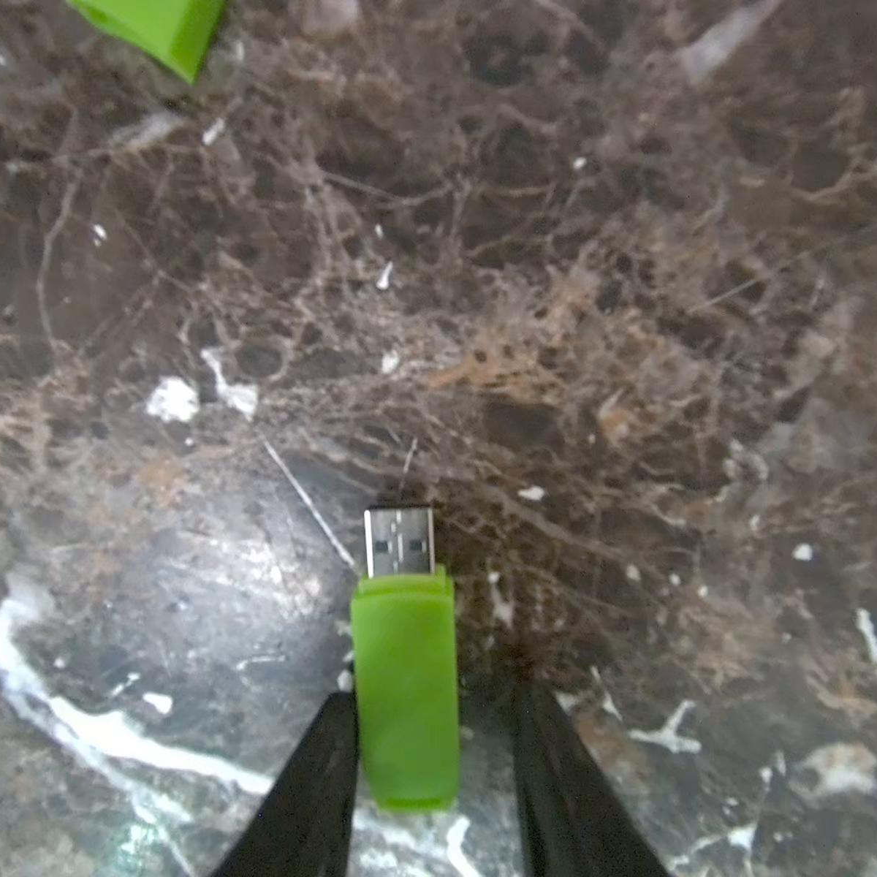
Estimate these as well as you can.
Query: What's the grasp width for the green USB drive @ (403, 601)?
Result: Probably around 0.018 m.
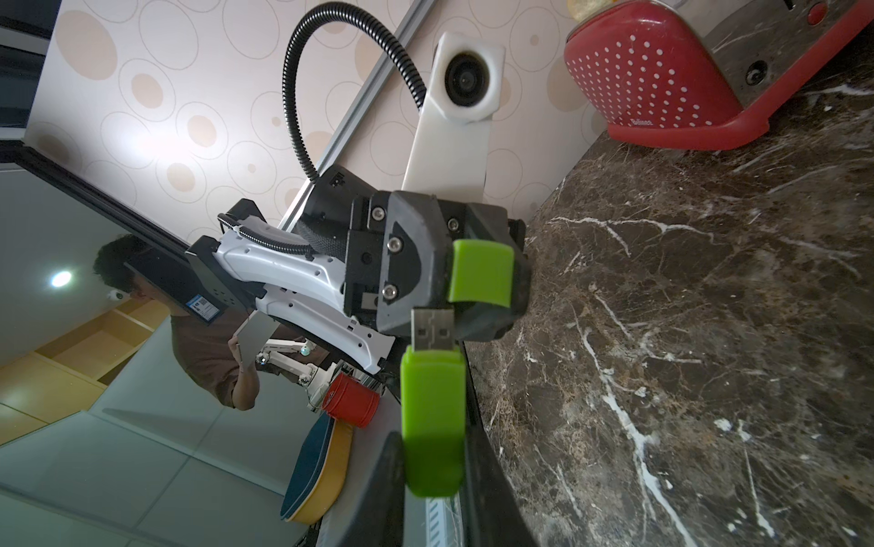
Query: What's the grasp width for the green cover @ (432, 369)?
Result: Probably around 0.018 m.
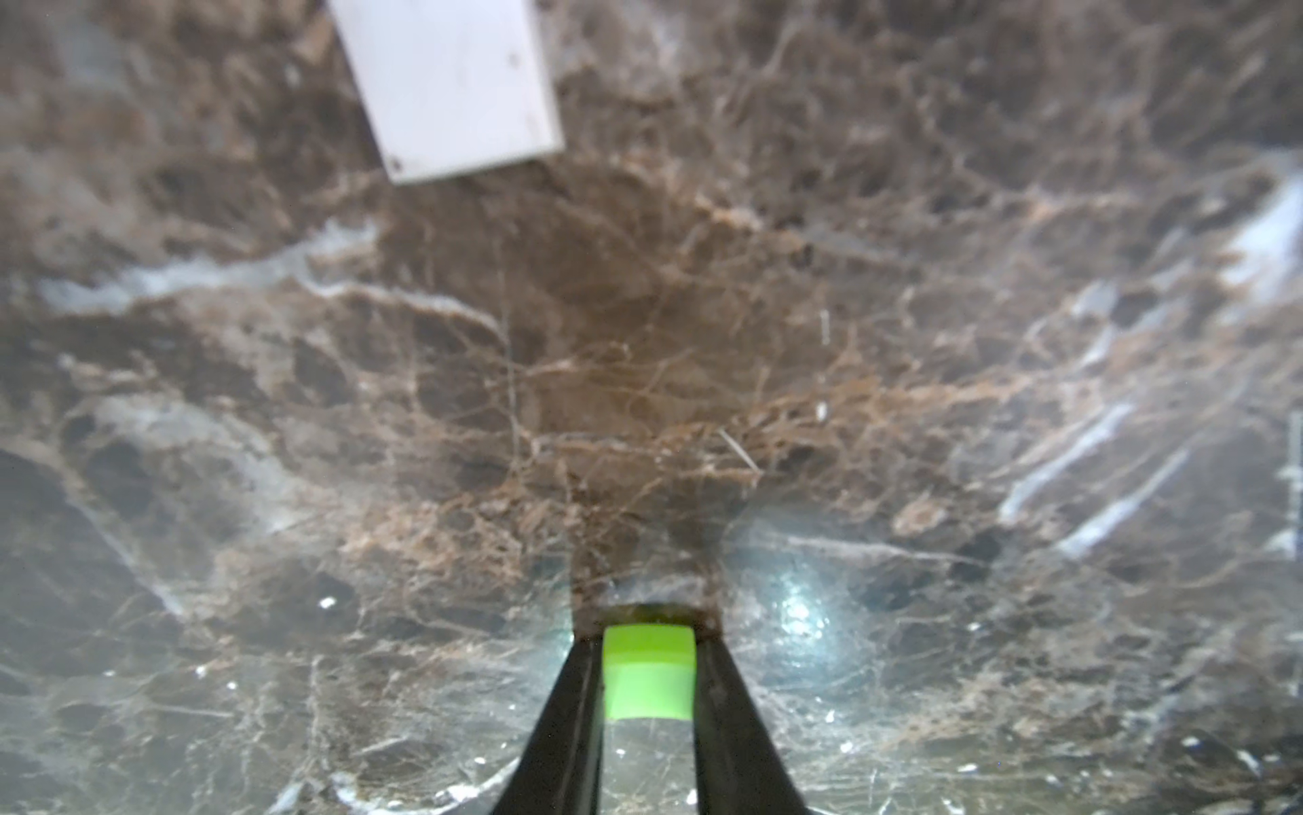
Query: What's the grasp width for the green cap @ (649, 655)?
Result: Probably around 0.017 m.
